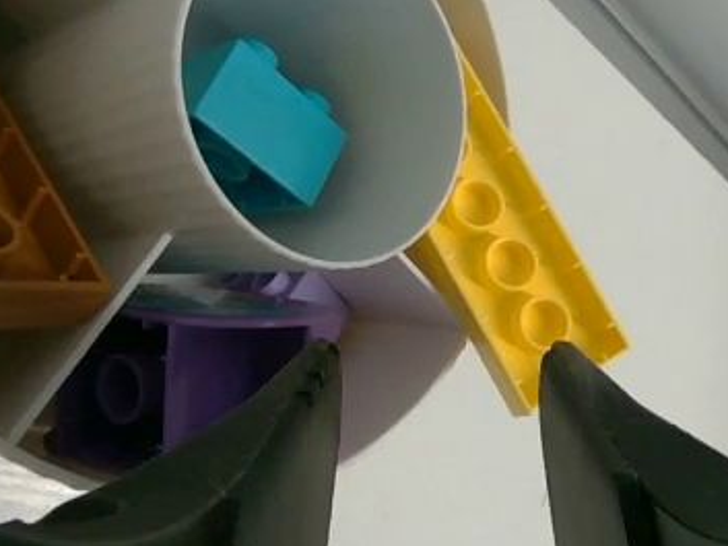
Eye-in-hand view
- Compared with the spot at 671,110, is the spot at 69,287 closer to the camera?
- Yes
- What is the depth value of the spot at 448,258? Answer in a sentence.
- Its depth is about 166 mm.
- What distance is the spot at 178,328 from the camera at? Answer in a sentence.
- Its depth is about 145 mm.
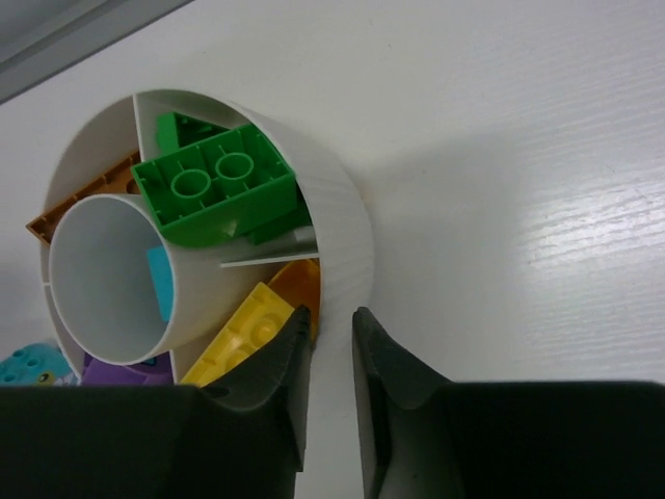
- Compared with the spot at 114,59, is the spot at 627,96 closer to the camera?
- Yes
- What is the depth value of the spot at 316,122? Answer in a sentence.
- Its depth is about 240 mm.
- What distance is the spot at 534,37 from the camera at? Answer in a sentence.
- Its depth is about 196 mm.
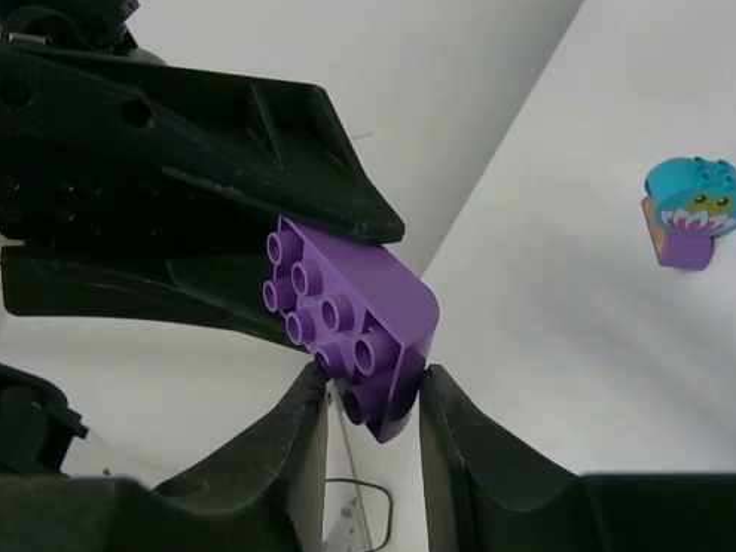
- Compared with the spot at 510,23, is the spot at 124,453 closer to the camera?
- No
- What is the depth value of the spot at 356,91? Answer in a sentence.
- Its depth is about 765 mm.
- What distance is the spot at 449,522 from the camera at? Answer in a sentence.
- Its depth is about 82 mm.
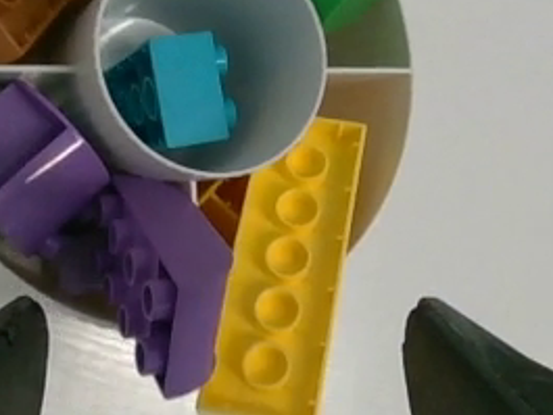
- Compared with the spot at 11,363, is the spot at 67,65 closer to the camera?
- No
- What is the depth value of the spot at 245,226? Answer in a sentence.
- Its depth is about 236 mm.
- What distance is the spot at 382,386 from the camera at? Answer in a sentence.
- Its depth is about 364 mm.
